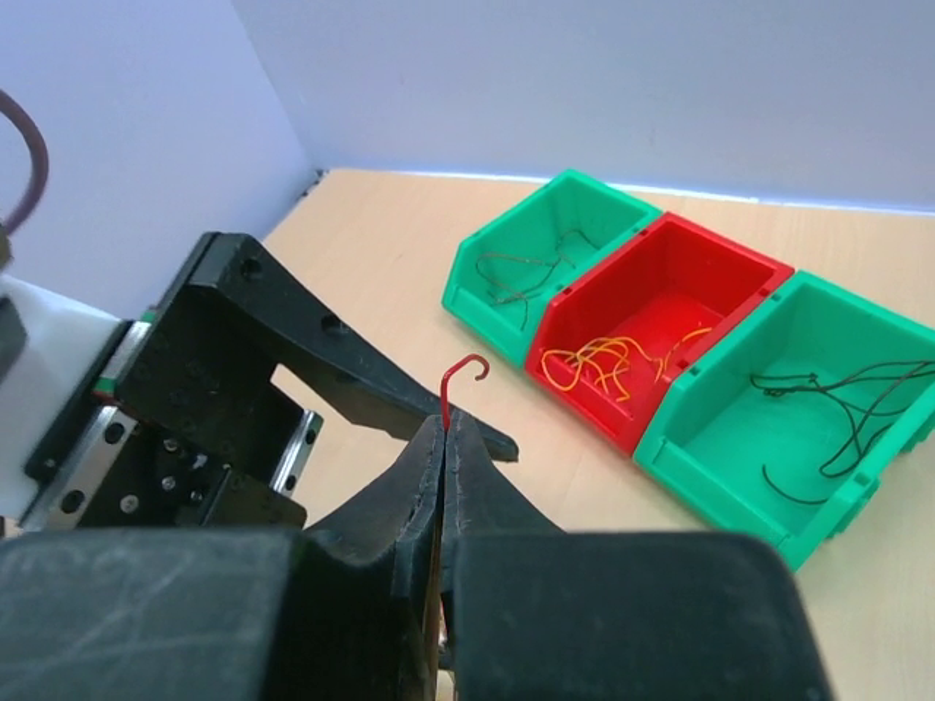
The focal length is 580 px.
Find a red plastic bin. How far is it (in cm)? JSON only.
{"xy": [680, 281], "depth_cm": 51.7}
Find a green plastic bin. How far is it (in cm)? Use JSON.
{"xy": [719, 437], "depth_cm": 42.7}
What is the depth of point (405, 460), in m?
0.110
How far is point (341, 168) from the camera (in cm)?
86.2
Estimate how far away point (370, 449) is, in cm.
49.9
